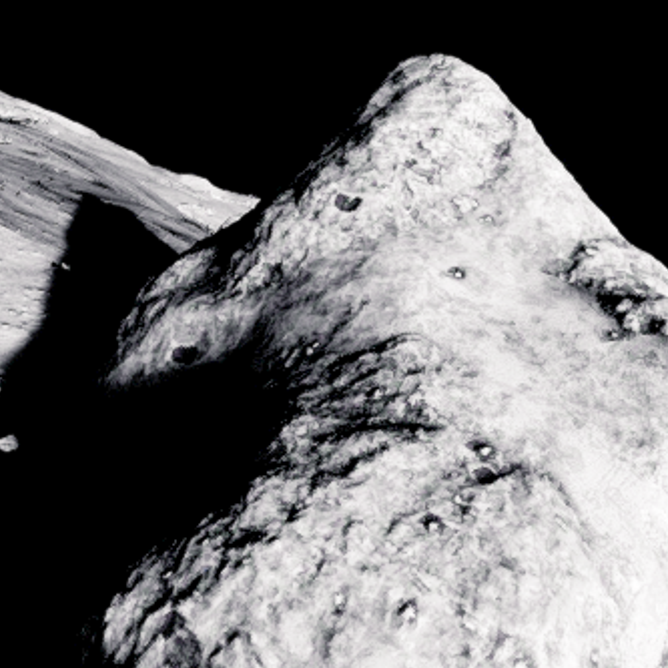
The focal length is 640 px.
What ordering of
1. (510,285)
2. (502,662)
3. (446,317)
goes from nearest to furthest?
1. (502,662)
2. (446,317)
3. (510,285)

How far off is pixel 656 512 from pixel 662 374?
0.42 meters

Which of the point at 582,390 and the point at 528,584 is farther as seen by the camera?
the point at 582,390

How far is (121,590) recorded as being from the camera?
4.63 ft

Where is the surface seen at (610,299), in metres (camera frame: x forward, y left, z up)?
(1.97, -0.87, 0.11)

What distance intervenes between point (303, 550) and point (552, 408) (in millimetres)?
738

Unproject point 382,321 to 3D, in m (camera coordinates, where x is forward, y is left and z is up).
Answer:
(1.91, -0.15, 0.05)

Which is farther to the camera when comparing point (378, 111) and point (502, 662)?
point (378, 111)

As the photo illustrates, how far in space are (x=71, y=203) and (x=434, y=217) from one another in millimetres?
6935

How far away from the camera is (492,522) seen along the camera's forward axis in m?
1.30

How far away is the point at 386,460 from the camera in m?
1.42

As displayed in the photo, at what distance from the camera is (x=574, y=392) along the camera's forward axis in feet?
5.58

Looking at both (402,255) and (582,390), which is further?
(402,255)

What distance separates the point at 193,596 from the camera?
1.29 meters

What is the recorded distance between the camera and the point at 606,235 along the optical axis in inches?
90.9

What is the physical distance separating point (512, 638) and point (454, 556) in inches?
6.4

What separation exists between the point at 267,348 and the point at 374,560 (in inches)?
37.3

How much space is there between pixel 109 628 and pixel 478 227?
1.62 metres

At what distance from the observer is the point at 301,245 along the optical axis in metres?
2.34

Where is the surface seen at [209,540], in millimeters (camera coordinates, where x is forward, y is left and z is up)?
(1377, 249, -411)

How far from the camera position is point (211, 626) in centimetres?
124

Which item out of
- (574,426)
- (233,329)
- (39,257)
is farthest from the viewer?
(39,257)

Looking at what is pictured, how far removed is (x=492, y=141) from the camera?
2.44 m
